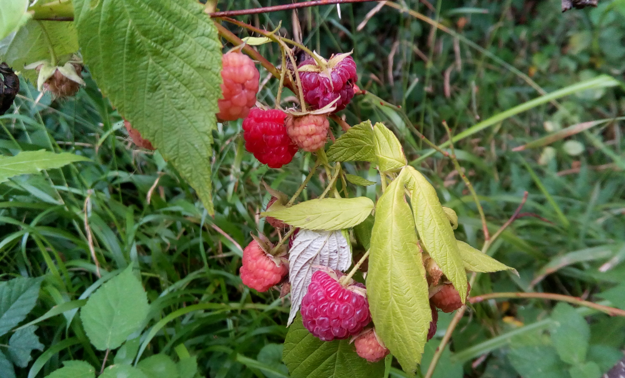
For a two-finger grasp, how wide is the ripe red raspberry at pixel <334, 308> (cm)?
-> 1.9 cm
